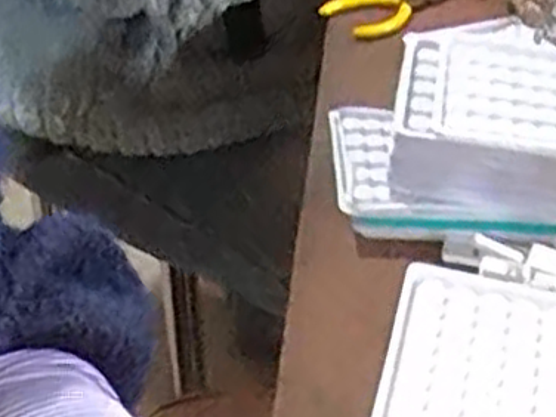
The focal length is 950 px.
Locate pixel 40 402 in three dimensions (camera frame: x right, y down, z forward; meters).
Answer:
(-0.077, 0.063, 0.315)

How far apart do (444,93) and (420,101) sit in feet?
0.05

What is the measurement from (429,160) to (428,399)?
12.4 centimetres

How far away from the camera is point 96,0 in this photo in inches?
28.29

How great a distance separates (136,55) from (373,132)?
336mm

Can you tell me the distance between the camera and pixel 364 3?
0.72m

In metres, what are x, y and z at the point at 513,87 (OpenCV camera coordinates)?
(0.125, -0.064, 0.496)

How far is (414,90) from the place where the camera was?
507 mm

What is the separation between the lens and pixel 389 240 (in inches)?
19.68

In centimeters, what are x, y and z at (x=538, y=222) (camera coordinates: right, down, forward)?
(13.6, 0.7, 48.3)

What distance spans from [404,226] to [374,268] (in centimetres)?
2.9

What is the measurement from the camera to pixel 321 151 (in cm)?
54.4

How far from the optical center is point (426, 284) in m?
0.47

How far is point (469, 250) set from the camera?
49.2 centimetres

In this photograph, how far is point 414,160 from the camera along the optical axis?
1.563 ft

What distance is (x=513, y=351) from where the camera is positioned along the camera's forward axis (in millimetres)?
441
